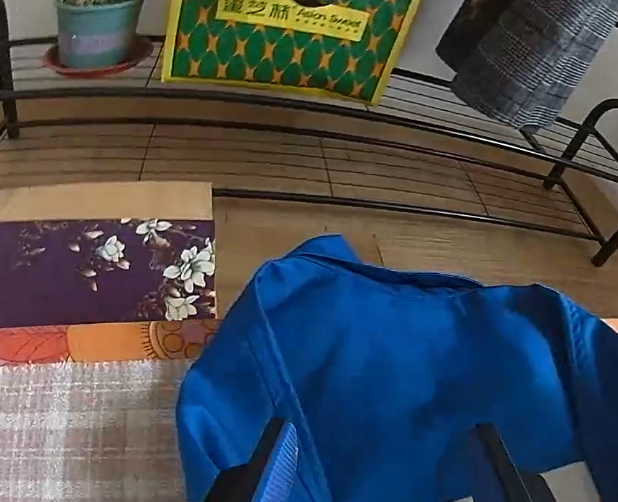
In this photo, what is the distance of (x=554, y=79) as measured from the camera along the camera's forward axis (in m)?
0.54

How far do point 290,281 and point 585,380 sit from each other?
209mm

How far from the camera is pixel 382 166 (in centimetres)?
95.3

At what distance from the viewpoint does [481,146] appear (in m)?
1.15

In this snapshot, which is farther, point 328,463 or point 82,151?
point 82,151

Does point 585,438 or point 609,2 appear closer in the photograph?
point 585,438

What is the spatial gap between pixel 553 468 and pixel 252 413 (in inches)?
7.07

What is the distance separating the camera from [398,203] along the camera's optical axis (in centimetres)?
88.0

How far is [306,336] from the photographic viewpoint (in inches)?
9.07

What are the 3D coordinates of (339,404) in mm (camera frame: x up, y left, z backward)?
(-76, -14, -212)

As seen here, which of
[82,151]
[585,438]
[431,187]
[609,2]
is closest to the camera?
[585,438]

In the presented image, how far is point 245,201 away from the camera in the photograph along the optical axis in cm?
80.9

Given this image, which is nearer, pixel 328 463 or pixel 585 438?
pixel 328 463

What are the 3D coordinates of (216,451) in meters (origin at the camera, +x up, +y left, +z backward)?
(-0.083, 0.042, -0.175)

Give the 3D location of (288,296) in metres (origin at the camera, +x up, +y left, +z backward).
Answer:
(-0.025, 0.011, -0.246)

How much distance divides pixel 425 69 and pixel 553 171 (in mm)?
519

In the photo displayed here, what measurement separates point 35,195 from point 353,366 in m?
0.56

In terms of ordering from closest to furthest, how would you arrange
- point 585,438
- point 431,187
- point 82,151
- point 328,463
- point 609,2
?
point 328,463
point 585,438
point 609,2
point 82,151
point 431,187

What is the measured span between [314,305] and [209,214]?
1.313 ft

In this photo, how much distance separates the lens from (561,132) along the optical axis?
105.5cm

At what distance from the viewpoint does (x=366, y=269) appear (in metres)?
0.28

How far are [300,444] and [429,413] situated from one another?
7.2 cm

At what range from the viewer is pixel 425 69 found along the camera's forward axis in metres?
0.94
